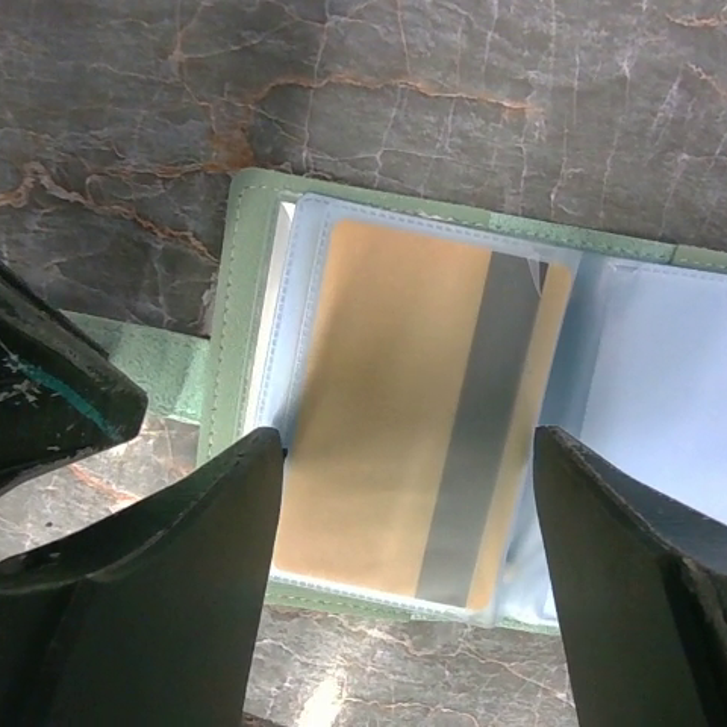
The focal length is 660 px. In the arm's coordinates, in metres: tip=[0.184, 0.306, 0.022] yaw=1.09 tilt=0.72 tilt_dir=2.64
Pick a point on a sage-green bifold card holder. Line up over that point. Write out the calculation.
Sage-green bifold card holder: pixel (432, 326)
Going straight down, the gripper lands at: (408, 436)
Offset right in the picture ~ 0.005 m
Offset up in the picture ~ 0.026 m
Picture right, in the arm's axes = (cos(yaw), sin(yaw)) = (cos(1.09), sin(1.09)) = (0.462, 0.887)
Picture up, in the arm's axes = (-sin(yaw), cos(yaw)) = (-0.887, 0.462)
Move = offset right * picture right + offset up * picture up = 0.005 * (0.462, 0.887) + 0.026 * (-0.887, 0.462) = (-0.021, 0.016) m
Target = tip + move = (0.184, 0.306) + (-0.021, 0.016) = (0.163, 0.322) m
Length of the move = sqrt((-0.021)**2 + 0.016**2) = 0.026 m
Lined up before the move (within 0.02 m)? 0.026 >= 0.02, so no
